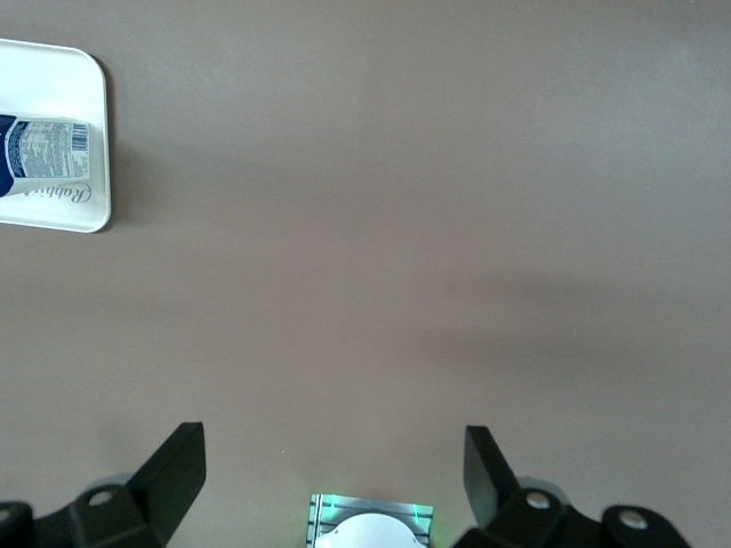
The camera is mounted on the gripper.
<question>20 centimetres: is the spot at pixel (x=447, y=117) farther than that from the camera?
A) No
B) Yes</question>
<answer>B</answer>
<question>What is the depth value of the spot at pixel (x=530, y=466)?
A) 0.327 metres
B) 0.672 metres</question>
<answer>B</answer>
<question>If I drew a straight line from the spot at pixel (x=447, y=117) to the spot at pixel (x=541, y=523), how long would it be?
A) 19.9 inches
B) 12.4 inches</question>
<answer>A</answer>
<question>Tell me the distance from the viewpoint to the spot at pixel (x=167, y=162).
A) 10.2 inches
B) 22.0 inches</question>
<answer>B</answer>
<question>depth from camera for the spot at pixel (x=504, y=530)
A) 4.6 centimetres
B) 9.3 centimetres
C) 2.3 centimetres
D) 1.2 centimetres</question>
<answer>B</answer>
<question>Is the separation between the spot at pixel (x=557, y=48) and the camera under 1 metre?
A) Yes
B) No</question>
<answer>A</answer>
